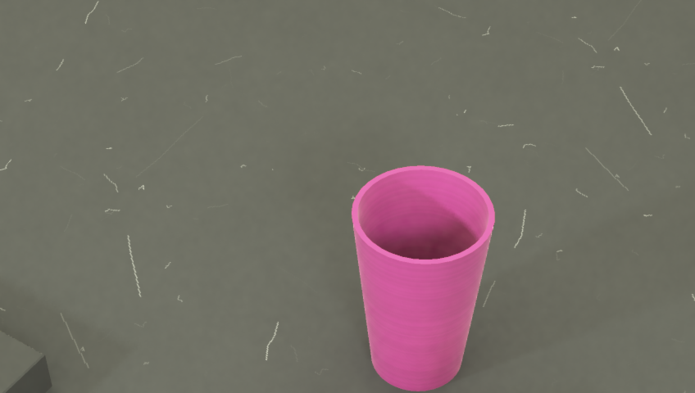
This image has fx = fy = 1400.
Input: What's the depth to the cup at [420, 291]?
Output: ~69.4 cm
Input: So how far away from us is the surface at [25, 292] in this picture?
Output: ~81.5 cm
Input: Give the depth of the surface at [373, 338] relative to the camera.
Output: ~74.8 cm
Input: The cup at [420, 291] and the surface at [373, 338]: distance?
Output: ~6.4 cm
